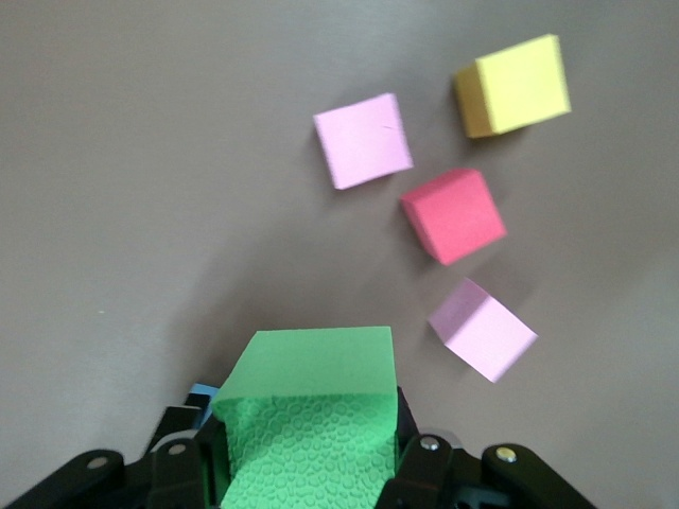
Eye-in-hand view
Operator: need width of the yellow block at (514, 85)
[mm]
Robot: It's about 63 millimetres across.
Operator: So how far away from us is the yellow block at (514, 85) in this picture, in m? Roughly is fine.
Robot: Its depth is about 0.32 metres.
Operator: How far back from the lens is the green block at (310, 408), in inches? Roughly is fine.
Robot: Roughly 5 inches from the viewpoint.
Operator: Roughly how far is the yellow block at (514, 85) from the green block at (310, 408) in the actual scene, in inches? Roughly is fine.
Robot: They're about 12 inches apart.
